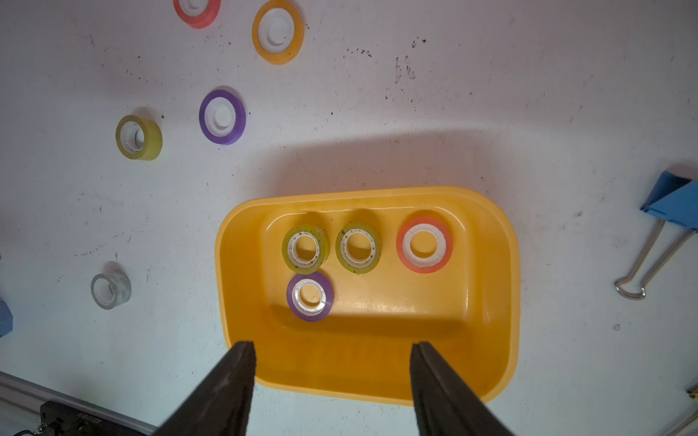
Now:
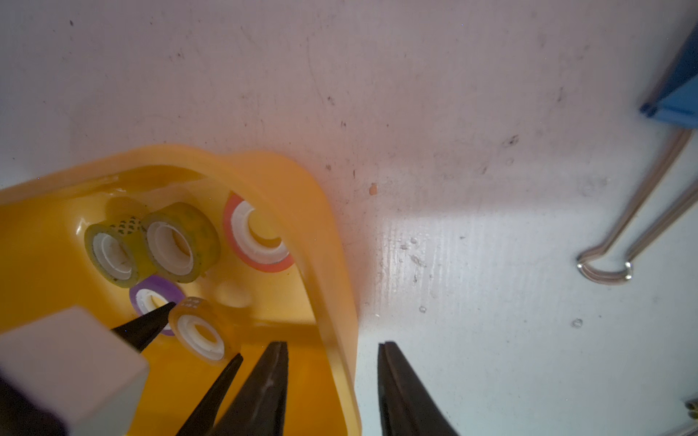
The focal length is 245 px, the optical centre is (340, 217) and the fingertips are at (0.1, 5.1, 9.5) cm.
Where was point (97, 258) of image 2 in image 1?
[287, 250]
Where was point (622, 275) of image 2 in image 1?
[640, 295]
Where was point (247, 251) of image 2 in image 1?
[407, 257]
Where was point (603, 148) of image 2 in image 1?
[624, 224]
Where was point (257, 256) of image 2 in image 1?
[413, 261]
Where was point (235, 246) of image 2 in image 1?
[400, 253]
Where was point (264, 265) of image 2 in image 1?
[418, 267]
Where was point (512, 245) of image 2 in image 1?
[578, 272]
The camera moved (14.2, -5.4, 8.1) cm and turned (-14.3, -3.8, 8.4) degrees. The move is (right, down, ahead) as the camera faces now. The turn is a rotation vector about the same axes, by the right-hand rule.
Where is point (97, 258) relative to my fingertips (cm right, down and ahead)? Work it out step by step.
Same point in image 1: (287, 250)
Lens distortion: small
With the camera's turn undone = (287, 250) rotated by (14.3, 3.8, -8.4) degrees = (305, 195)
Shift in x = 305 - 97 = 208 px
Pixels from centre = 305 - 340 = -35 px
Depth = (focal length * move right - pixels from centre * move ahead) / shift = (245 * 14.2 - (-35) * 8.1) / 208 = (3479 - (-283.5)) / 208 = 3762.5 / 208 = 18.1 cm
Right of the camera: about -18.0 cm
Down from the camera: about 2.8 cm
From the fingertips = (right, down, depth) - fingertips = (-18.0, 2.8, 18.1) - (0.1, 5.1, 9.5) = (-18.1, -2.3, 8.6) cm
Between the fingers? no
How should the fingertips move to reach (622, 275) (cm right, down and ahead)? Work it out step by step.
Same point in image 1: (640, 295)
Lens distortion: small, but non-square pixels can throw off triangulation
Estimated depth: about 11.6 cm
Right of the camera: about 13.5 cm
Down from the camera: about 2.6 cm
From the fingertips = (right, down, depth) - fingertips = (13.5, 2.6, 11.6) - (0.1, 5.1, 9.5) = (13.4, -2.5, 2.1) cm
Between the fingers? no
